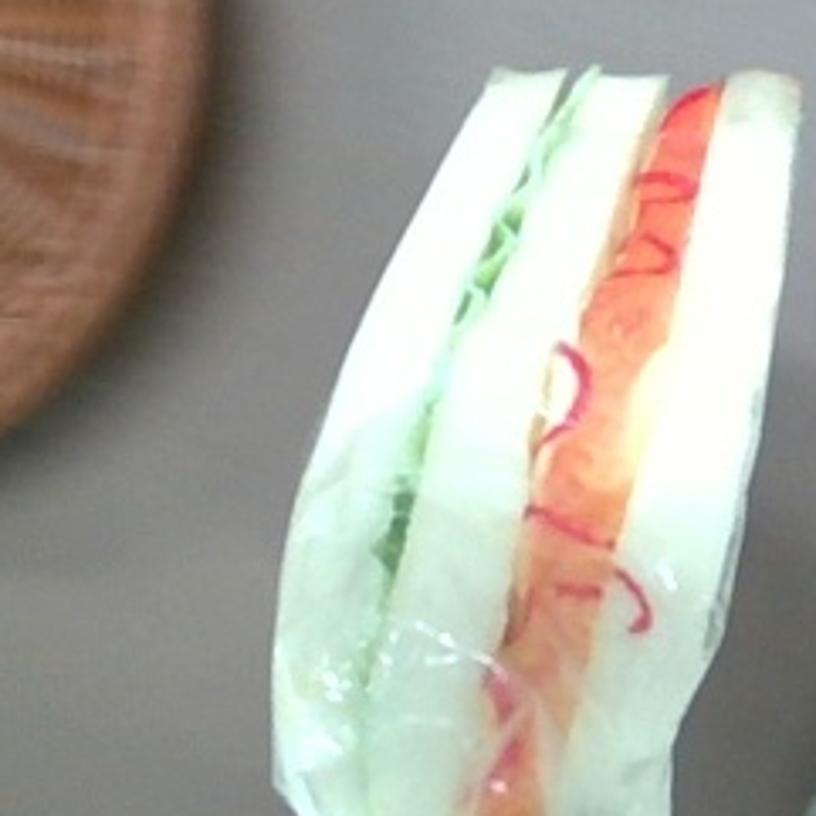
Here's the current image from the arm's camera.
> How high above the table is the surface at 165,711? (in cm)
Its height is 0.0 centimetres.
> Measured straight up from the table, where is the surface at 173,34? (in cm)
Its height is 5.1 centimetres.
